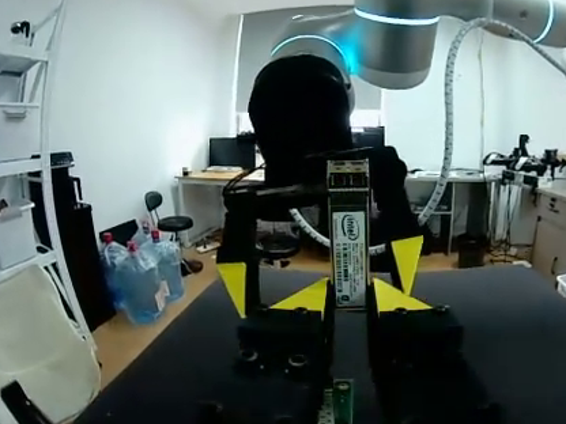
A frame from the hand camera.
camera distance the spot at pixel (430,99) minus the spot at pixel (283,196) = 2.17 m
camera distance the spot at pixel (438,155) minus the optical module @ (348,228) = 2.37 m
camera distance the spot at pixel (192,79) minus the spot at pixel (514,201) = 0.94 m
sensor-to-spot at pixel (542,89) distance = 1.83 m
the spot at pixel (506,253) distance from viewpoint = 1.94 m
direct distance the spot at pixel (542,89)–the optical module @ (348,228) = 3.35 m
spatial distance the spot at pixel (283,196) to the spot at pixel (430,99) = 2.82 m
